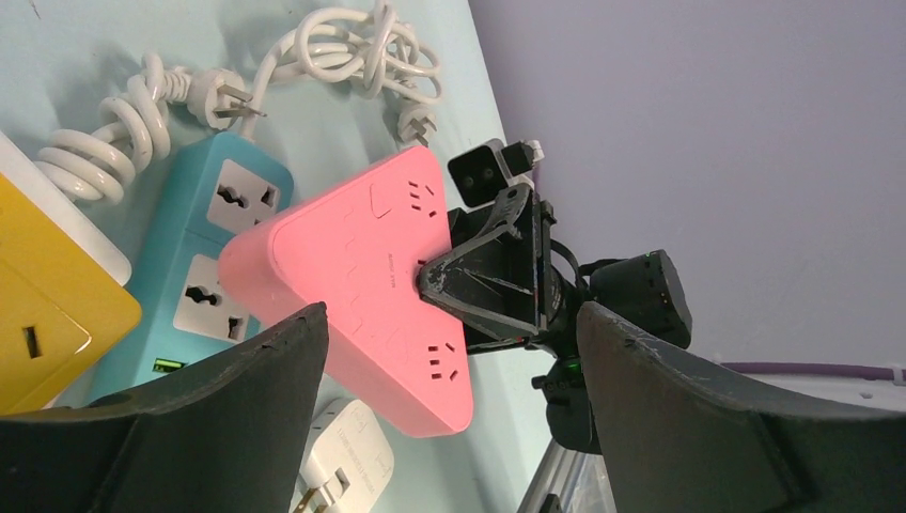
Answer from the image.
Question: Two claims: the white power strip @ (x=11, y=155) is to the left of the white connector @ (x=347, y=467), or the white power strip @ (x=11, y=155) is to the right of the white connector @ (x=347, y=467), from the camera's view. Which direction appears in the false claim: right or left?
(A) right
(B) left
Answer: A

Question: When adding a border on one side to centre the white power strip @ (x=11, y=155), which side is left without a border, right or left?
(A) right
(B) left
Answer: A

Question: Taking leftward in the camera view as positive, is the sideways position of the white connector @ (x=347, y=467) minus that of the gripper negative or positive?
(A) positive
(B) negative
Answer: A

